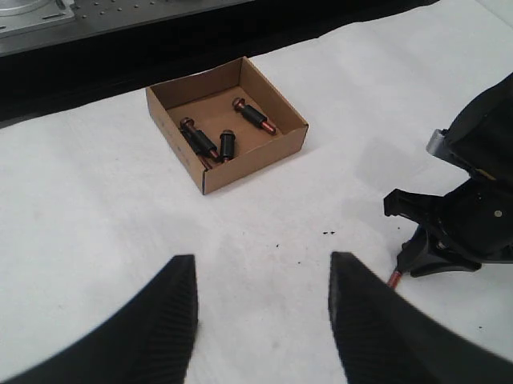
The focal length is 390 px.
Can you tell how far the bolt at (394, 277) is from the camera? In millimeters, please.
I'd say 431 millimeters.
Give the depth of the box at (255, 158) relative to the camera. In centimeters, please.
About 46.8 centimeters from the camera.
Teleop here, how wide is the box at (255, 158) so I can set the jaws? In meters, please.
Roughly 0.156 meters.
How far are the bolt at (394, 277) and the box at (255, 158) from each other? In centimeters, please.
Close to 20.3 centimeters.
